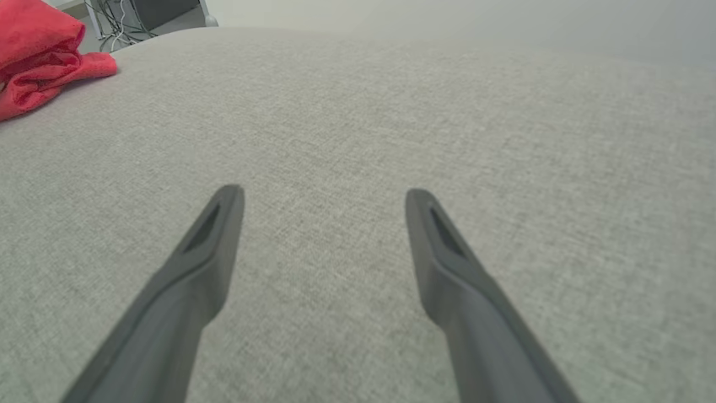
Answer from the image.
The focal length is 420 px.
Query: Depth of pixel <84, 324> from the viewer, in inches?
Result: about 5.3 inches
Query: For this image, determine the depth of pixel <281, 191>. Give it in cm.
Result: about 17.2 centimetres
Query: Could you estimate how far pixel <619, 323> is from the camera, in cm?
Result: about 11.1 centimetres
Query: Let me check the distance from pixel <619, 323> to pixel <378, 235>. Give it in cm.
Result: about 7.2 centimetres
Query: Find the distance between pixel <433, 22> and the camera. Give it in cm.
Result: about 61.6 centimetres
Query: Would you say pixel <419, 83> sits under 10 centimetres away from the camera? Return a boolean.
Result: false
